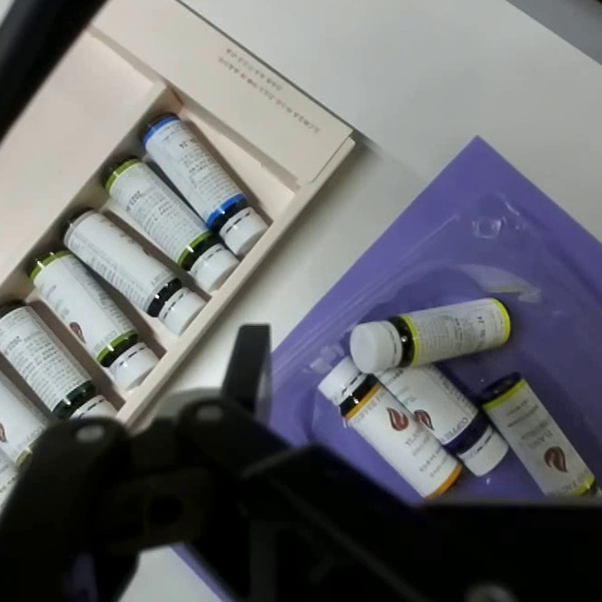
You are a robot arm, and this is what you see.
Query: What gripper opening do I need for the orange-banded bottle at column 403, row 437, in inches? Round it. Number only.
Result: 1
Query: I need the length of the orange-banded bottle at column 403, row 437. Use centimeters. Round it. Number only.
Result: 8
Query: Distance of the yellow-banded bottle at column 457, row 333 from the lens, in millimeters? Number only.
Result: 303
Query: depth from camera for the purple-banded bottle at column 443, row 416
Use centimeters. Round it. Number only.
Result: 31
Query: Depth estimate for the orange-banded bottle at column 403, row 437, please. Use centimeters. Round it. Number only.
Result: 31
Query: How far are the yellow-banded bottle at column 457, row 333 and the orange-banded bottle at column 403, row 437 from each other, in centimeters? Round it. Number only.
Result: 5
